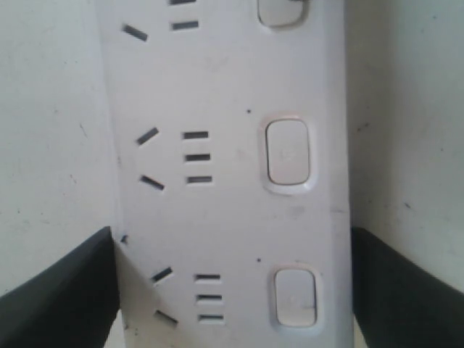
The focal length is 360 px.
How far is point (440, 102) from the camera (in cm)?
10.2
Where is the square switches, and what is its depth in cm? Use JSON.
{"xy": [288, 152], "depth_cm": 8.6}
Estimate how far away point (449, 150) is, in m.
0.104
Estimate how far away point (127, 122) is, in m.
0.092
